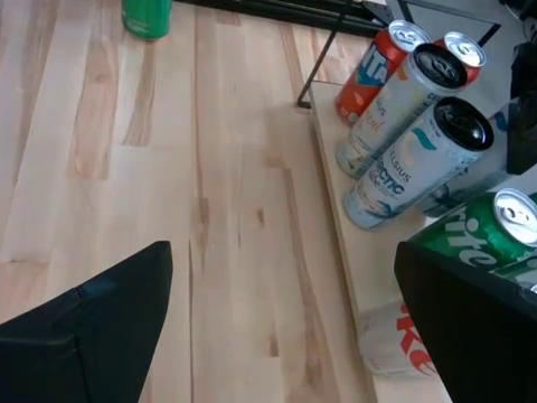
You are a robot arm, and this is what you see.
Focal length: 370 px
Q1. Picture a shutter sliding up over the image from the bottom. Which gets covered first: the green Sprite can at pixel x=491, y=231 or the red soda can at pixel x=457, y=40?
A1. The green Sprite can

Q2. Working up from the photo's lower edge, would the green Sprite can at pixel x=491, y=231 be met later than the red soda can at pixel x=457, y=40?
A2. No

